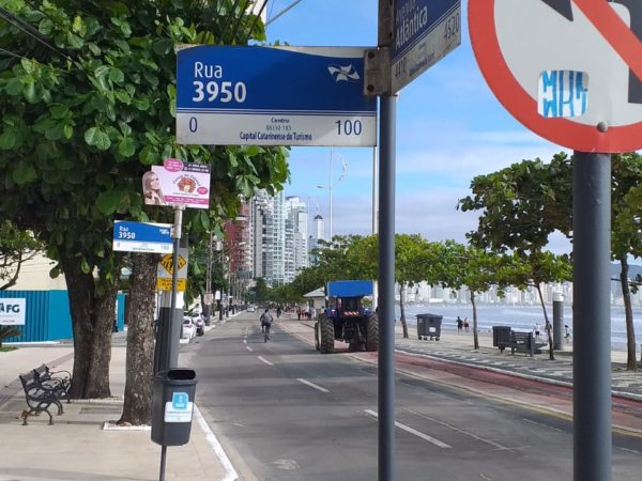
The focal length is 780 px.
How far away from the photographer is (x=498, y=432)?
499 inches

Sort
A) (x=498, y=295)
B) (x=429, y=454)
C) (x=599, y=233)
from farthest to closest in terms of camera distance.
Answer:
(x=498, y=295) > (x=429, y=454) > (x=599, y=233)

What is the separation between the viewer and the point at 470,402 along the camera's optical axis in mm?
16703

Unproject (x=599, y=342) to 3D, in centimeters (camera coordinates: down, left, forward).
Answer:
(27, -73, 208)

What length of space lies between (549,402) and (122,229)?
10.6 meters

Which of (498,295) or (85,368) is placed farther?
(498,295)

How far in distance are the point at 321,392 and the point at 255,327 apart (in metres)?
50.9

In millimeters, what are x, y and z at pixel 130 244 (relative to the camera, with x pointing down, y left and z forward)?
(47, 2421, 9851)

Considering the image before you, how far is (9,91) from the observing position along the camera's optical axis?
397 inches

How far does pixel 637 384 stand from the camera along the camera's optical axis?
19.7 meters

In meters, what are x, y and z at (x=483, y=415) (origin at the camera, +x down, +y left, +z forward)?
(3.27, -3.02, 14.69)

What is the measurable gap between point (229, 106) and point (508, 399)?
554 inches

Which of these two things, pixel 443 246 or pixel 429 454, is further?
pixel 443 246

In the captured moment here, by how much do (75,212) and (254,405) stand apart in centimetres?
586

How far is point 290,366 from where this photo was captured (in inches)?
1030

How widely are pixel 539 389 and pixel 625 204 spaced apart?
492cm

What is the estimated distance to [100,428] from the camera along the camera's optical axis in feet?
41.0

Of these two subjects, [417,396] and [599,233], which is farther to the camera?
[417,396]

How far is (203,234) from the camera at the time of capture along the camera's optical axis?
13924mm

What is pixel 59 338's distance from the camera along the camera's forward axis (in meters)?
41.9

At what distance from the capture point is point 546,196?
75.6 ft

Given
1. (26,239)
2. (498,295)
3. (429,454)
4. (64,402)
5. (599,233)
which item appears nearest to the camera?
(599,233)

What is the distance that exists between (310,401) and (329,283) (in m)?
17.4
